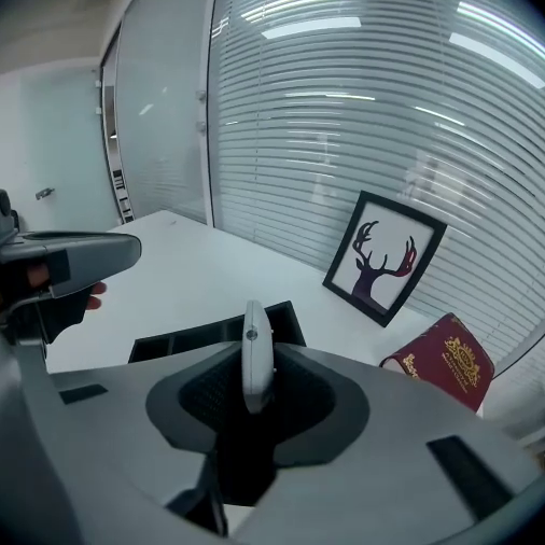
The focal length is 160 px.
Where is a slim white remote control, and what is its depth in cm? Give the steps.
Position in the image: (253, 344)
Edges: (241, 357), (273, 357)
Size in pixels = 273 - 241 = 32 px
Real size ≈ 1.9 cm
Distance = focal length * real size / size in pixels = 160 * 1.9 / 32 = 9.5 cm
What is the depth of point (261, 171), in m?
0.38
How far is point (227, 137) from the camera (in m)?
0.38
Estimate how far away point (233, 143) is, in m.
0.38
